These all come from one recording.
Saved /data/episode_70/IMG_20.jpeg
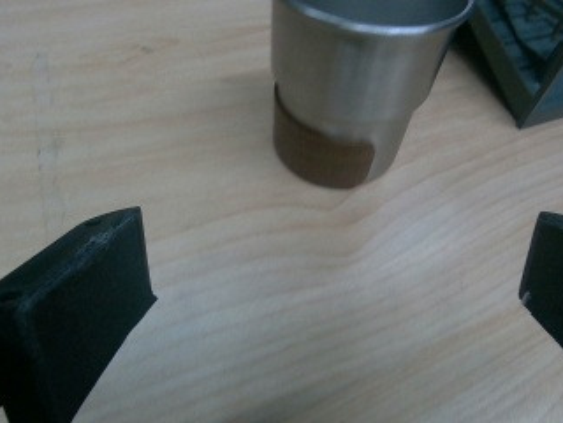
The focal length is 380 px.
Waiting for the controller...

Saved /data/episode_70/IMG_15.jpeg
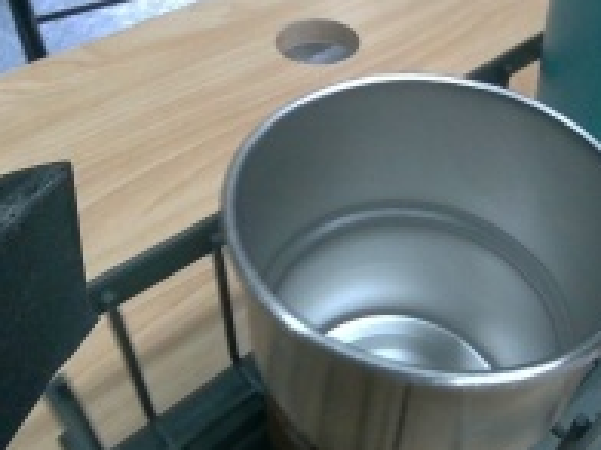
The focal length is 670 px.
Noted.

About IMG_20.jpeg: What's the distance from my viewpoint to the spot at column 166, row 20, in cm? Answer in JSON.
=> {"result_cm": 27.2}
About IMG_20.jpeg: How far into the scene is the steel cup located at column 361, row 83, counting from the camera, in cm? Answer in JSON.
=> {"result_cm": 13.6}
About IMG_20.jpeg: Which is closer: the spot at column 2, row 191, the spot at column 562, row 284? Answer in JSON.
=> {"result": "spot at column 562, row 284"}
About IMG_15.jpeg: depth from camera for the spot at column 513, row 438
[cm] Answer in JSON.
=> {"result_cm": 11.4}
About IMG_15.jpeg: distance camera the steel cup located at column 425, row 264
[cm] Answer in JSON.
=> {"result_cm": 17.5}
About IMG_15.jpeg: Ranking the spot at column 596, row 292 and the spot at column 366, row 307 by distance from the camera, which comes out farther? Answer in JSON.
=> {"result": "spot at column 366, row 307"}
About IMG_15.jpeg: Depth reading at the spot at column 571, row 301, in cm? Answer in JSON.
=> {"result_cm": 14.6}
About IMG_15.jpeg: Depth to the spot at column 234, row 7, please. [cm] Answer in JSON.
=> {"result_cm": 41.7}
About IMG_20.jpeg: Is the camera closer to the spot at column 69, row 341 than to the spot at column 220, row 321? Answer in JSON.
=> {"result": true}
